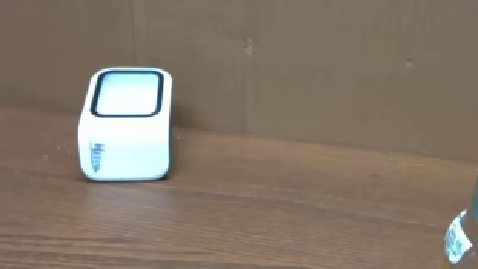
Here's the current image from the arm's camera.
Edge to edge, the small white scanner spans 89 millimeters.
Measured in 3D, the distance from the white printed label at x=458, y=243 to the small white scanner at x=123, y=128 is 375 millimeters.
